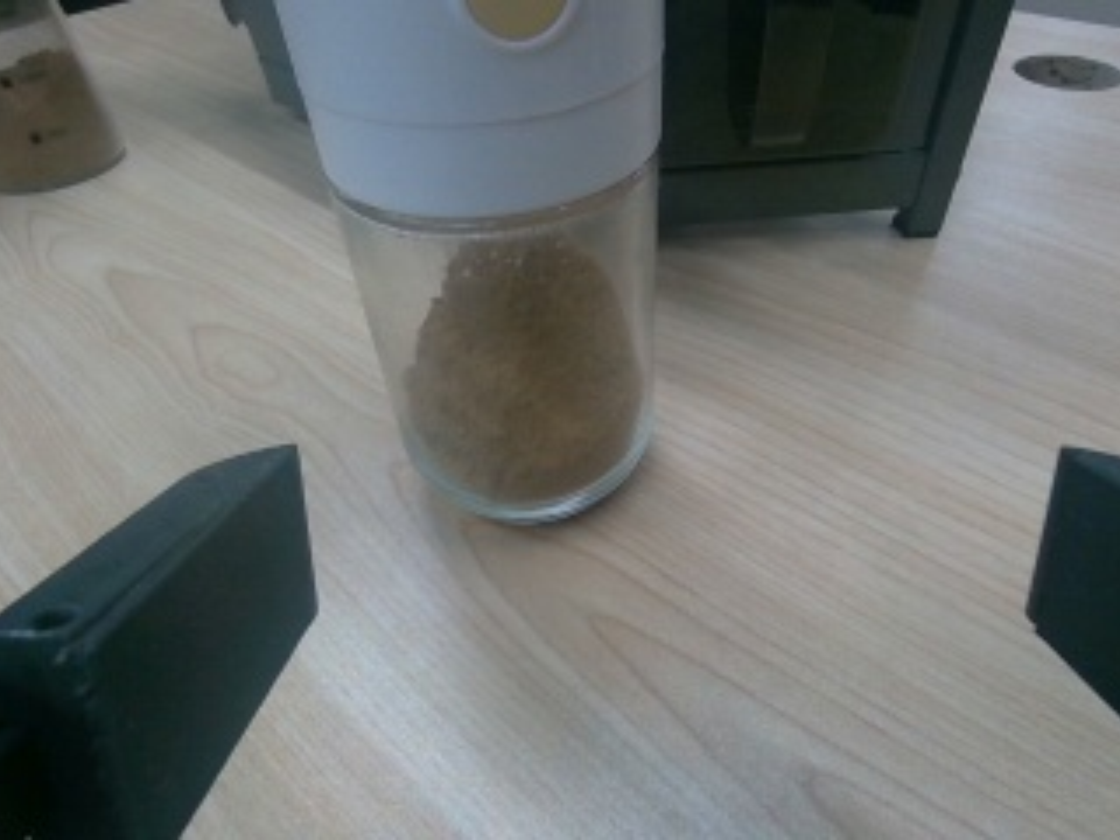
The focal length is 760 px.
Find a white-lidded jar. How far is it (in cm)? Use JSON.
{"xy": [481, 99], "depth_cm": 9.9}
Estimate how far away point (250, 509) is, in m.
0.079
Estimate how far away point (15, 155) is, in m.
0.285
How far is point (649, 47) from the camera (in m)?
0.107
